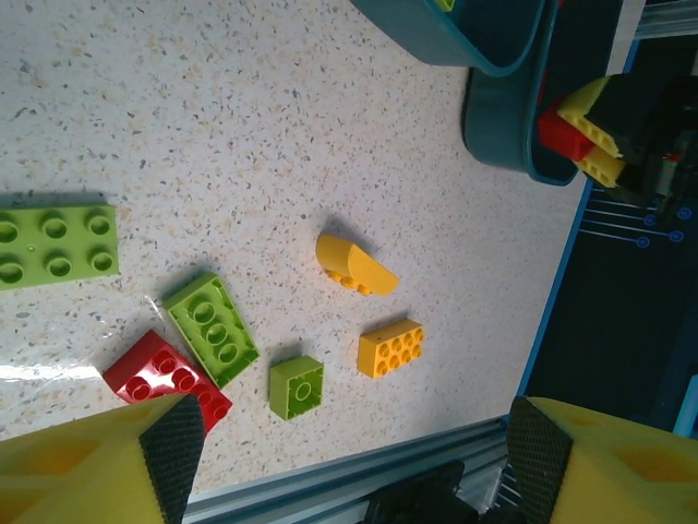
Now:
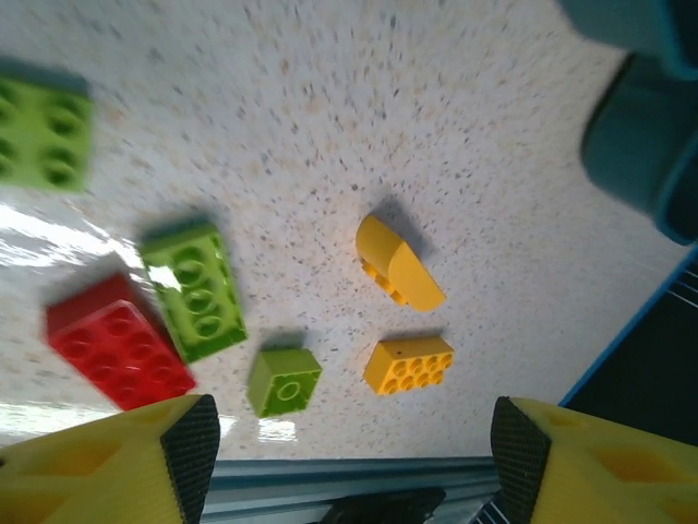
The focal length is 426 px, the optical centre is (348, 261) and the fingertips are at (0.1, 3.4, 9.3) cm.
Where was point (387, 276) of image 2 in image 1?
[349, 274]
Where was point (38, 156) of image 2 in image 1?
[86, 253]
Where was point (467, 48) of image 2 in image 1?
[351, 94]
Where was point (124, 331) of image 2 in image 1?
[169, 370]
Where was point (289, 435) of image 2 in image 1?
[313, 439]
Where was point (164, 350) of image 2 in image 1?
[200, 380]
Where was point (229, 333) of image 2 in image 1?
[244, 355]
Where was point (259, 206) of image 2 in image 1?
[239, 250]
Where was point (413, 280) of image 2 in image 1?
[371, 271]
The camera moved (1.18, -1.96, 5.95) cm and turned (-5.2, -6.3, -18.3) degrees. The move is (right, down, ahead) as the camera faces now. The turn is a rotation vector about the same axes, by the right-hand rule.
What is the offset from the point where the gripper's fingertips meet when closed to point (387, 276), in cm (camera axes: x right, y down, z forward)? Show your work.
In image 1: (349, 274)
Lens distortion: small
With the camera's turn undone = (349, 274) rotated by (5.2, 6.3, 18.3) degrees = (397, 243)
Disparity in y = 243 - 276 = -33 px
Pixels from centre = 243 - 261 = -18 px
Depth = (focal length * move down - pixels from centre * move ahead) / disparity = (426 * (-1.96) - (-18) * 5.95) / (-33) = (-834.96 - (-107.1)) / (-33) = -727.86 / (-33) = 22.1 cm
Right of the camera = (x - centre x) * depth / focal length = (387 - 348) * 22.1 / 426 = 2.0 cm
Down from the camera = (y - centre y) * depth / focal length = (276 - 261) * 22.1 / 426 = 0.8 cm
From the fingertips = (right, down, depth) - fingertips = (2.0, 0.8, 22.1) - (0.1, 3.4, 9.3) = (1.9, -2.6, 12.8) cm
Between the fingers? no
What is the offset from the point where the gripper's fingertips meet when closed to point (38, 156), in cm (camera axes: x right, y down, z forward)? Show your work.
In image 1: (86, 253)
Lens distortion: small
With the camera's turn undone = (86, 253) rotated by (5.2, 6.3, 18.3) degrees = (164, 145)
Disparity in x = 164 - 38 = 126 px
Pixels from centre = 164 - 348 = -184 px
Depth = (focal length * move right - pixels from centre * move ahead) / disparity = (426 * 1.18 - (-184) * 5.95) / 126 = (502.68 - (-1094.8)) / 126 = 1597.48 / 126 = 12.7 cm
Right of the camera = (x - centre x) * depth / focal length = (38 - 348) * 12.7 / 426 = -9.2 cm
Down from the camera = (y - centre y) * depth / focal length = (156 - 261) * 12.7 / 426 = -3.1 cm
From the fingertips = (right, down, depth) - fingertips = (-9.2, -3.1, 12.7) - (0.1, 3.4, 9.3) = (-9.3, -6.5, 3.4) cm
Between the fingers? no
